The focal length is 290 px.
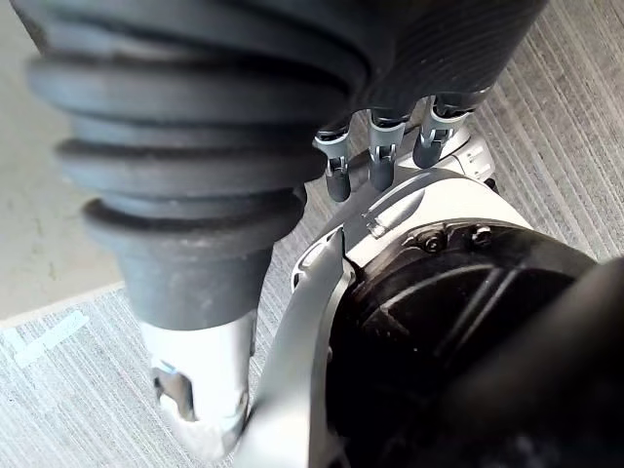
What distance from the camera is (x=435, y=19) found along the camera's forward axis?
63mm

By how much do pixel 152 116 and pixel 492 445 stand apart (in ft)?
0.289

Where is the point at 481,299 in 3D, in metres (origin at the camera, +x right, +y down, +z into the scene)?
(0.050, 0.015, 0.083)

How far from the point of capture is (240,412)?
0.254 ft

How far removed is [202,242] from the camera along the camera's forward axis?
5.3 cm

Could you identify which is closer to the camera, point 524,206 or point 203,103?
point 203,103

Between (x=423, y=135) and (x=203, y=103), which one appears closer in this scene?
(x=203, y=103)

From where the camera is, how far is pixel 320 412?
0.071 m

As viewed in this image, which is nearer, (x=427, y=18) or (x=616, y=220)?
(x=427, y=18)

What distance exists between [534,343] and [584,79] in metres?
0.744

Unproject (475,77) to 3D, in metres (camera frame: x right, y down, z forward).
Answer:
(0.050, -0.050, 0.087)

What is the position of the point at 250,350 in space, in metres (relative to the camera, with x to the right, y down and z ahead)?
(-0.014, 0.026, 0.074)

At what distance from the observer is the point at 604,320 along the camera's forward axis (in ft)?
0.212

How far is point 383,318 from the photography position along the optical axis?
0.298 feet

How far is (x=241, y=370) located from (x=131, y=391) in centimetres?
81.4

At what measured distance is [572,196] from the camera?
0.581m

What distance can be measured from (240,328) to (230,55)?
0.053 metres

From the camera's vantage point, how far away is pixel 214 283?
5.9cm

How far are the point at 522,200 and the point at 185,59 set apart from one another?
68.7 centimetres

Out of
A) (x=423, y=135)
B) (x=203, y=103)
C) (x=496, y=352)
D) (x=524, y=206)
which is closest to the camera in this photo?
(x=203, y=103)

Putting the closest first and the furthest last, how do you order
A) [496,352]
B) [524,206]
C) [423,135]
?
[496,352] < [423,135] < [524,206]

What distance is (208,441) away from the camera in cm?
7.7
